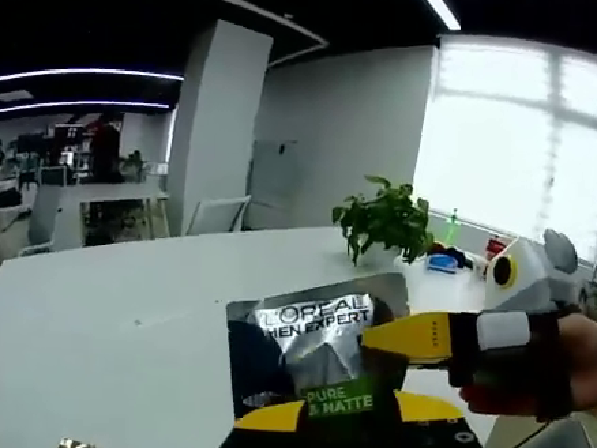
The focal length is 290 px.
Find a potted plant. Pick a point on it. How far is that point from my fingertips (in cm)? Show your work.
Where the fingertips would meet: at (329, 374), depth ≈ 12.4 cm
Potted plant: at (391, 221), depth ≈ 97.7 cm
Ahead = object depth - fingertip depth = 97.7 - 12.4 = 85.3 cm
Right of the fingertips ≈ 19.8 cm
Down from the fingertips ≈ -19.9 cm
Total distance = √(ahead² + right² + down²) = √(85.3² + 19.8² + (-19.9)²) = 89.8 cm
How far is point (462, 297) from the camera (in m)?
0.96
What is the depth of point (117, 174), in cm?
256.8
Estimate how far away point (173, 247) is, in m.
0.94
